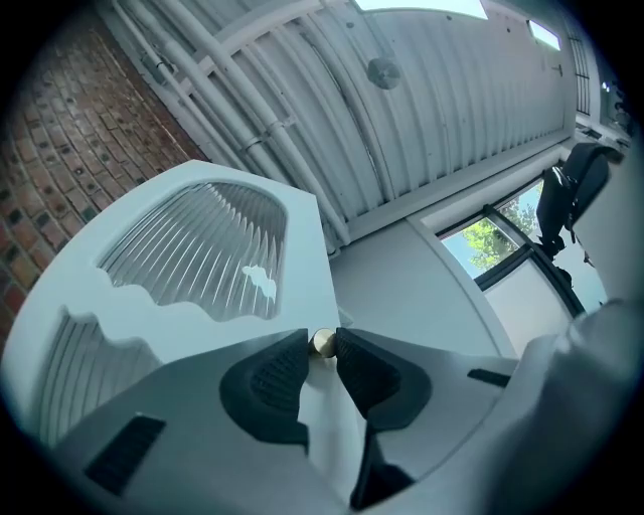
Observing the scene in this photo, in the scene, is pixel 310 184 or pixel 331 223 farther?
pixel 331 223

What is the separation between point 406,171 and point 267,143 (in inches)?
51.87

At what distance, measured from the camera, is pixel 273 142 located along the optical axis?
3.301 ft

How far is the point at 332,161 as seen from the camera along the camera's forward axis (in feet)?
4.000

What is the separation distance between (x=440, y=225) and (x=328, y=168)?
132.6cm

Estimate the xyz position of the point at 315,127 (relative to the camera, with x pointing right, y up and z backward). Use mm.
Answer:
(-52, 1039, -1015)

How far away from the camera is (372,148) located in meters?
1.149

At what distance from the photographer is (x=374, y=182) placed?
1.393 metres

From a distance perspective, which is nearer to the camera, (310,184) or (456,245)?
(310,184)

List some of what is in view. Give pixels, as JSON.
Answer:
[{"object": "small brass knob", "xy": [324, 343]}]

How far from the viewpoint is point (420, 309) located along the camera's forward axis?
914 mm

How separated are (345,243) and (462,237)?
136.6 cm

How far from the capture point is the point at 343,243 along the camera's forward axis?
1.308 meters

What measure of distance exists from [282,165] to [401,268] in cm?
132.1

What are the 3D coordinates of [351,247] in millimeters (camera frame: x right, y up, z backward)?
(311, 74, -1559)

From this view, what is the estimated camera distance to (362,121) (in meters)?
0.992

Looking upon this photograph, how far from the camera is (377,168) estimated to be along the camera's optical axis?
129.0 centimetres

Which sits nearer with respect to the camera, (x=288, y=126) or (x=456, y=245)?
(x=288, y=126)
